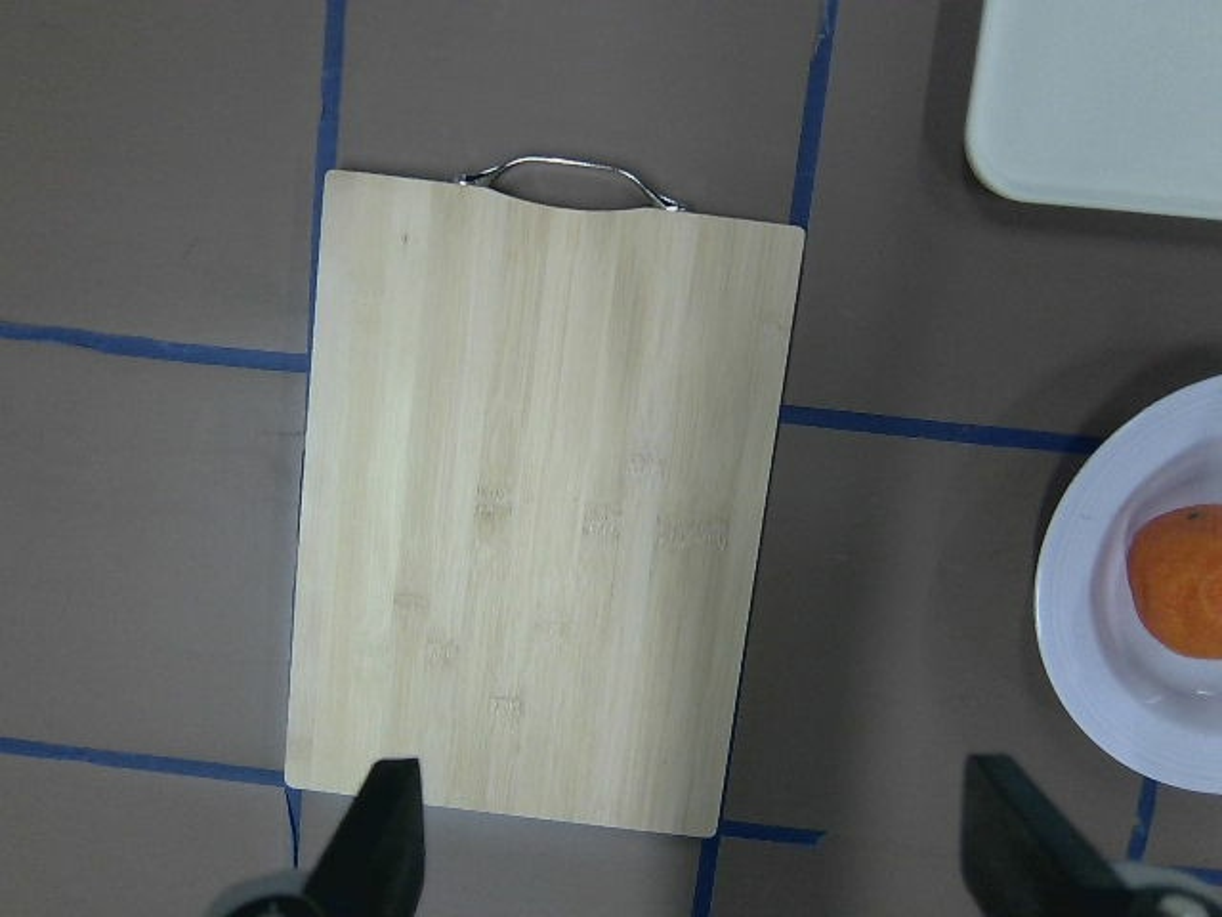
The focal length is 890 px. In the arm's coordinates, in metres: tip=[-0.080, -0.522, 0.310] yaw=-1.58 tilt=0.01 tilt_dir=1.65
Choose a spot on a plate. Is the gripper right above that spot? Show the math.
Plate: at (1148, 702)
Going straight down, the gripper lands at: (652, 503)
Offset right in the picture ≈ 0.259 m
Offset up in the picture ≈ -0.111 m
Picture right, in the arm's axes = (cos(yaw), sin(yaw)) = (cos(-1.58), sin(-1.58)) = (-0.009, -1.000)
Picture up, in the arm's axes = (-sin(yaw), cos(yaw)) = (1.000, -0.009)
Move = offset right · picture right + offset up · picture up = 0.259 · (-0.009, -1.000) + (-0.111) · (1.000, -0.009) = (-0.113, -0.258) m
Goal = tip + move = (-0.080, -0.522) + (-0.113, -0.258) = (-0.193, -0.780) m
Distance to move = √((-0.113)² + (-0.258)²) = 0.282 m
Lined up (within 0.02 m)? 0.282 ≥ 0.02, so no
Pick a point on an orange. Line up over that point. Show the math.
Orange: at (1177, 545)
Going straight down, the gripper lands at: (652, 503)
Offset right in the picture ≈ 0.253 m
Offset up in the picture ≈ -0.021 m
Picture right, in the arm's axes = (cos(yaw), sin(yaw)) = (cos(-1.58), sin(-1.58)) = (-0.009, -1.000)
Picture up, in the arm's axes = (-sin(yaw), cos(yaw)) = (1.000, -0.009)
Move = offset right · picture right + offset up · picture up = 0.253 · (-0.009, -1.000) + (-0.021) · (1.000, -0.009) = (-0.023, -0.253) m
Goal = tip + move = (-0.080, -0.522) + (-0.023, -0.253) = (-0.103, -0.775) m
Distance to move = √((-0.023)² + (-0.253)²) = 0.254 m
Lined up before the move (within 0.02 m)? 0.254 ≥ 0.02, so no
